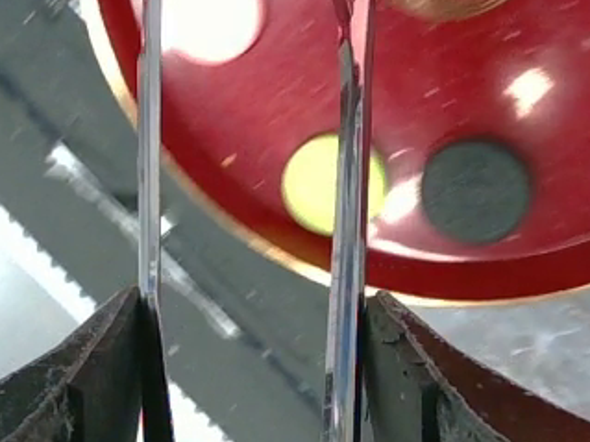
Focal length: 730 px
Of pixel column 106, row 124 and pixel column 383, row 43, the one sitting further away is pixel column 106, row 124.
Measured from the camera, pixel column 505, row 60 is 29 cm away.
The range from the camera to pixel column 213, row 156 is 33 cm.
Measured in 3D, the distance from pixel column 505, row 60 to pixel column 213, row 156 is 13 cm.
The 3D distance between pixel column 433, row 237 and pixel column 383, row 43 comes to 9 cm.
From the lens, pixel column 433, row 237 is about 32 cm away.
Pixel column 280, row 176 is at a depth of 33 cm.
